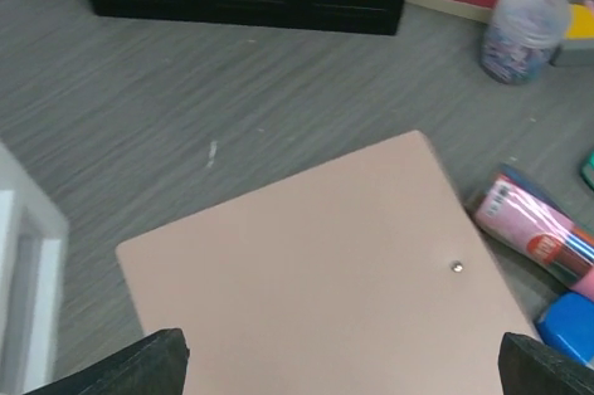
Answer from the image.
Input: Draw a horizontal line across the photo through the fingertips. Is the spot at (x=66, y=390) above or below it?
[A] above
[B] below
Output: [B] below
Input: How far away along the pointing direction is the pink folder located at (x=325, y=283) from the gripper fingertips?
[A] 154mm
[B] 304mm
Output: [A] 154mm
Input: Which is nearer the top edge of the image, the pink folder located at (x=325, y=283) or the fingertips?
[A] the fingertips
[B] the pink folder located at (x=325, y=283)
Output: [B] the pink folder located at (x=325, y=283)
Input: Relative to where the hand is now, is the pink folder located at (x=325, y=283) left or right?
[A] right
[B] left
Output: [B] left
